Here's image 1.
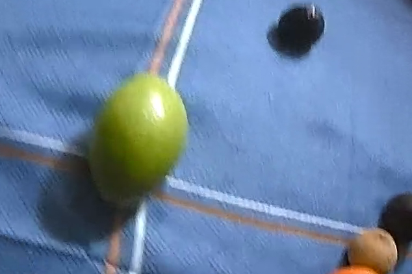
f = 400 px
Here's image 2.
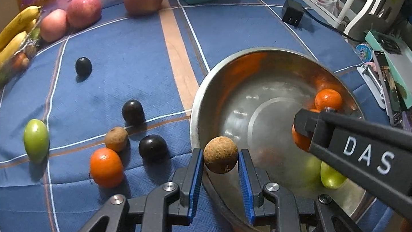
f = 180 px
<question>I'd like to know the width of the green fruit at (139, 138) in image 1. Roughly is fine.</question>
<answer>5 cm</answer>
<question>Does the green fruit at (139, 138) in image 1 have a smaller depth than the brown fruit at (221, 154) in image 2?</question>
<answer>no</answer>
